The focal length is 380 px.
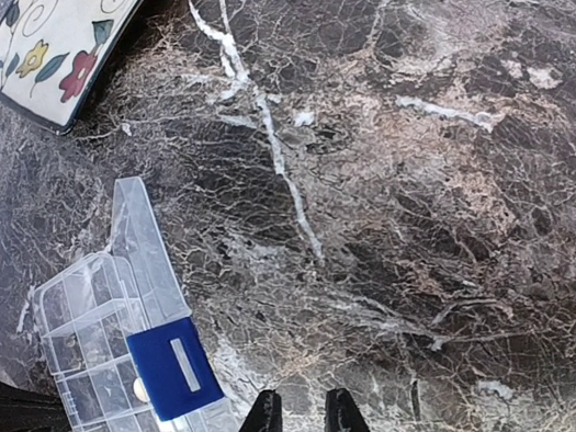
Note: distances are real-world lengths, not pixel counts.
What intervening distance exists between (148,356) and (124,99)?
0.16 metres

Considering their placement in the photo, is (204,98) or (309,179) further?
(204,98)

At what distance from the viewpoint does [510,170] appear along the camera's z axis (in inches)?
5.09

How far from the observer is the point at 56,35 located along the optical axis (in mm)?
221

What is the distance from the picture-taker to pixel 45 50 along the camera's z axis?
0.22 m

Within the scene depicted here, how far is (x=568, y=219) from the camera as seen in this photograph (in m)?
0.12

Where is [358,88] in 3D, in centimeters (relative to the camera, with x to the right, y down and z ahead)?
(3.0, -5.5, 15.4)

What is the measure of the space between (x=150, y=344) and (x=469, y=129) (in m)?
0.14

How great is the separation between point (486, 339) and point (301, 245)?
0.08 m

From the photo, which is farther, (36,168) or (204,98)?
(36,168)

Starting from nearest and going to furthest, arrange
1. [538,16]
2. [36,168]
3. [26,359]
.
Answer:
[538,16]
[26,359]
[36,168]

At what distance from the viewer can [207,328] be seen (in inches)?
6.17

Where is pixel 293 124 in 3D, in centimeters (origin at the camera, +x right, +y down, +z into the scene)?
(0.2, -4.0, 16.0)

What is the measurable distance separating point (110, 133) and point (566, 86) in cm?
23.2

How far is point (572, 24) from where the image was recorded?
0.416 ft

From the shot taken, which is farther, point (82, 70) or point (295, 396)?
point (82, 70)

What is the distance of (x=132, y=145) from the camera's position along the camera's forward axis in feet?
0.61

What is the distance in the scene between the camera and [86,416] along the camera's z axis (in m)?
0.17

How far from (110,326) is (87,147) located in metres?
0.10

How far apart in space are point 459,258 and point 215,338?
0.345 ft

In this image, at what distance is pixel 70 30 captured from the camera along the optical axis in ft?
0.71

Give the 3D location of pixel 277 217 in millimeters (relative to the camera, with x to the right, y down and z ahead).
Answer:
(-5, 1, 155)

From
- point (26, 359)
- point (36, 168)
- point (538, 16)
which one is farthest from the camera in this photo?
point (36, 168)
